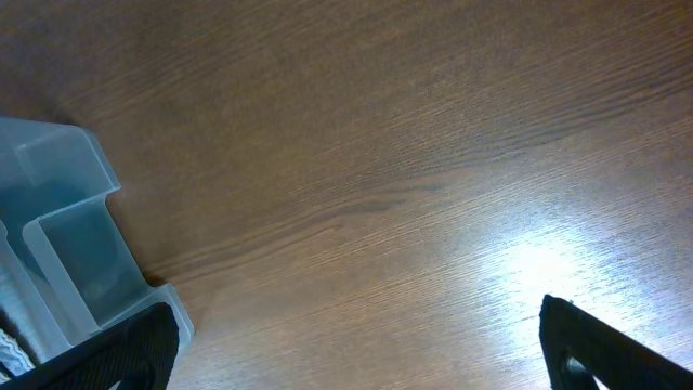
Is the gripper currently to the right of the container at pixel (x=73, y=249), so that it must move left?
yes
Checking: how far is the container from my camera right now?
about 28.1 centimetres
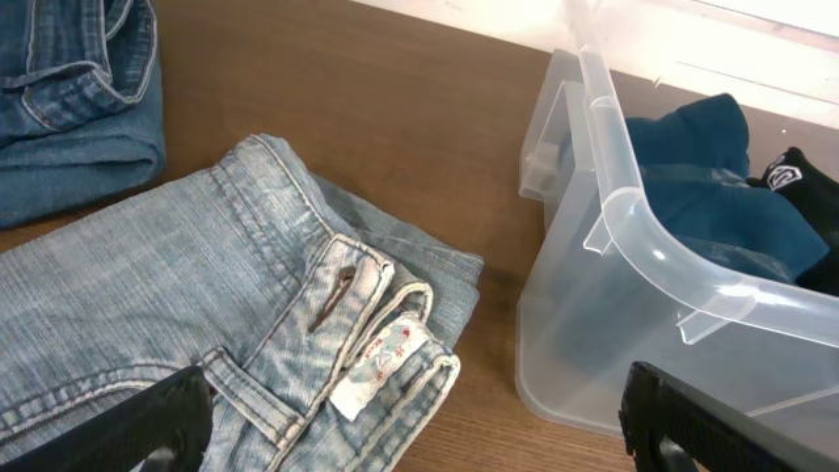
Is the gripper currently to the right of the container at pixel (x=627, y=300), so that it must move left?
no
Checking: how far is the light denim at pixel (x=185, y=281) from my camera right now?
about 19.0 centimetres
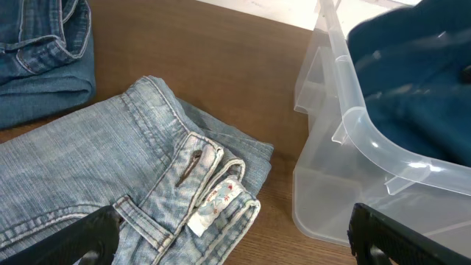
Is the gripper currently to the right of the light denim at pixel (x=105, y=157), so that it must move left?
yes
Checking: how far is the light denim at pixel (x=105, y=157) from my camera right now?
about 19.1 centimetres
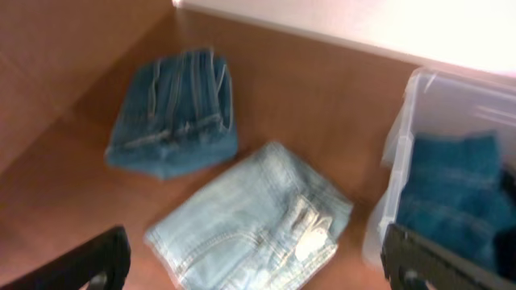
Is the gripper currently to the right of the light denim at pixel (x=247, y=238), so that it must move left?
yes
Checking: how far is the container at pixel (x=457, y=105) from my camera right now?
about 38.9 centimetres
